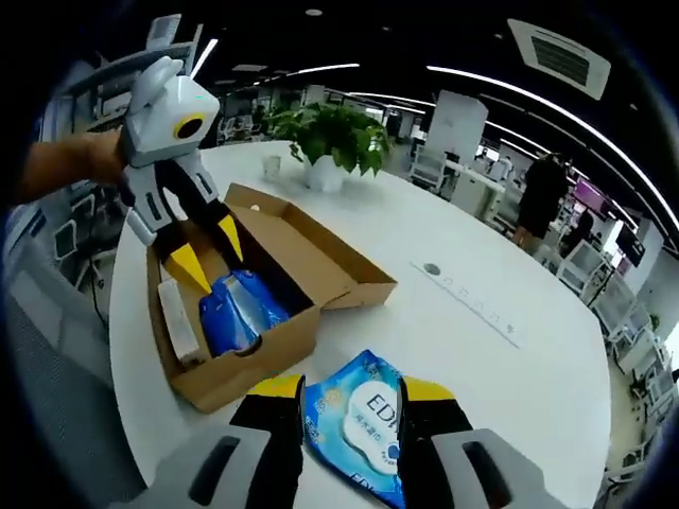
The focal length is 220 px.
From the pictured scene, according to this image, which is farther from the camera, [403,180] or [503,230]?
[503,230]

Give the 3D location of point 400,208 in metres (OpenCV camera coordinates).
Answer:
(0.170, -0.214, 0.713)

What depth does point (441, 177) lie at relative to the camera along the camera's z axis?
2748 millimetres

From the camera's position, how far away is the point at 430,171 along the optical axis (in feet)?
9.293

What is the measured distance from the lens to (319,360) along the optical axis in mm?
259

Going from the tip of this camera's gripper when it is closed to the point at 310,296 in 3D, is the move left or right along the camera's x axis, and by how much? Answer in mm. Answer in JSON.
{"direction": "left", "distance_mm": 50}

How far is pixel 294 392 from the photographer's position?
0.268 feet

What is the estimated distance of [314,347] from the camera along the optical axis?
25.1 centimetres

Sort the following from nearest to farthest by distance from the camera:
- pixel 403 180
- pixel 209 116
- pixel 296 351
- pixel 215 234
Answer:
1. pixel 209 116
2. pixel 215 234
3. pixel 296 351
4. pixel 403 180

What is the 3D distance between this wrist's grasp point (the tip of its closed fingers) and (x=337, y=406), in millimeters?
99

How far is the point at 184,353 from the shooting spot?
159mm

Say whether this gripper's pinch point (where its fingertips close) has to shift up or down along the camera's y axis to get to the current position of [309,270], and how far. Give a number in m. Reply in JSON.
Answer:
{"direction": "up", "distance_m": 0.058}

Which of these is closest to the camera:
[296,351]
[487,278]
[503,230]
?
[296,351]

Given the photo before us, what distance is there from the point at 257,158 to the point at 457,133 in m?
5.058

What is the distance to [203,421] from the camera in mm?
161

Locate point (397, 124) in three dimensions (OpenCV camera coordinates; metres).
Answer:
(1.274, -3.957, 4.951)

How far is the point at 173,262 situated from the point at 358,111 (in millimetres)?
645

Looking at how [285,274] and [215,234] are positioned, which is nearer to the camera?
[215,234]

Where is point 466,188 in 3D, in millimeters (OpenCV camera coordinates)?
(1557, -1129, 2557)

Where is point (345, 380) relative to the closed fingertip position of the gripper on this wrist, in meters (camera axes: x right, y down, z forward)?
(-0.016, 0.053, 0.080)

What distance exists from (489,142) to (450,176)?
336.3 centimetres

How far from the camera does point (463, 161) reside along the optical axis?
4.273 m

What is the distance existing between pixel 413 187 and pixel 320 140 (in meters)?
0.617

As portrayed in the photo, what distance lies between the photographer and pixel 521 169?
4.147m

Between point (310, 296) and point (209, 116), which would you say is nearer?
point (209, 116)

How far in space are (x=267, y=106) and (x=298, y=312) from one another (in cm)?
655.7

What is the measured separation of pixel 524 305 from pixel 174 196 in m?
1.058
